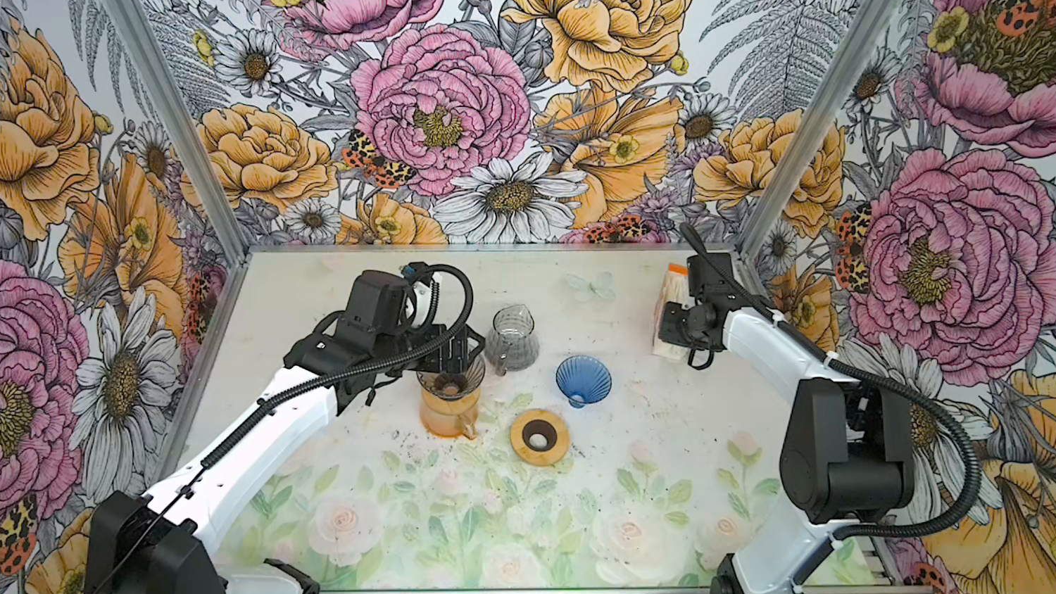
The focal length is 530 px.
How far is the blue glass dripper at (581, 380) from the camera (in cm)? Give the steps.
Opposite edges: (560, 359), (602, 400)
Physical size ≈ 10.6 cm
Apparent size = √((602 − 560)² + (400 − 359)²) = 59 px
Depth = focal length × physical size / apparent size = 530 × 10.6 / 59 = 95.2 cm
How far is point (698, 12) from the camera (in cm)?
88.8
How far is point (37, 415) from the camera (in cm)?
69.9
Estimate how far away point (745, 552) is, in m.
0.656
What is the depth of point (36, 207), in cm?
69.5
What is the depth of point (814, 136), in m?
1.026
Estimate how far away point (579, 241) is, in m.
1.282
